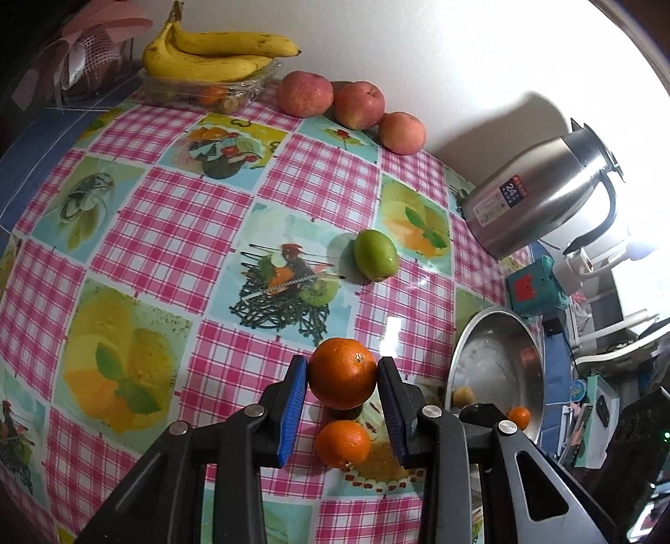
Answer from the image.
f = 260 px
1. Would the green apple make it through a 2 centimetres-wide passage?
No.
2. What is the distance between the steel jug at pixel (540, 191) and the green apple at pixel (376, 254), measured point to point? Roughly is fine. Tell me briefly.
About 26 centimetres.
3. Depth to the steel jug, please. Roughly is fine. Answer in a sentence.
It's roughly 24 centimetres from the lens.
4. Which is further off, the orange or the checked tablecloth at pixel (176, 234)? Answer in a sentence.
It would be the checked tablecloth.
